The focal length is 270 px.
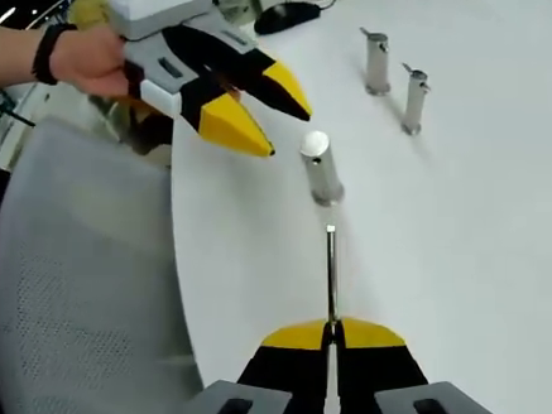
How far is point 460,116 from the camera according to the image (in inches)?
7.82

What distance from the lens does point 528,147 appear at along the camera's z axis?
0.16m

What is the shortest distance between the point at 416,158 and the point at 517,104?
0.515ft

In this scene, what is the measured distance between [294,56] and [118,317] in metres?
0.34

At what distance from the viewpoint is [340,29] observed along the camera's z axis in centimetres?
31.4

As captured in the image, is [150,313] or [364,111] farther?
[364,111]

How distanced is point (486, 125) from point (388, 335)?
22.5cm

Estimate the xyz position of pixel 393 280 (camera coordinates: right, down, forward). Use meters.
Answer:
(0.077, 0.051, 0.163)

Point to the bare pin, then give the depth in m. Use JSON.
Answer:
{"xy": [317, 165], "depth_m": 0.157}

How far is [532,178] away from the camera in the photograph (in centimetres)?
15.0

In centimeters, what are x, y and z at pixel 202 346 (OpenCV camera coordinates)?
(-6.2, 10.7, 18.4)

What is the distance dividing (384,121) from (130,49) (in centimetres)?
21.9

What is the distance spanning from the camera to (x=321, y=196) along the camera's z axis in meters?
0.19

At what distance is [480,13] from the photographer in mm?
270

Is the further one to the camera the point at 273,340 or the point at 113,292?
the point at 113,292

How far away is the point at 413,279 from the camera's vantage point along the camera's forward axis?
6.23 inches

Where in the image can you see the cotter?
[331,265]

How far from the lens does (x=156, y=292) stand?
0.22 metres

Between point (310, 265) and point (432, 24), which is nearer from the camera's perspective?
point (310, 265)
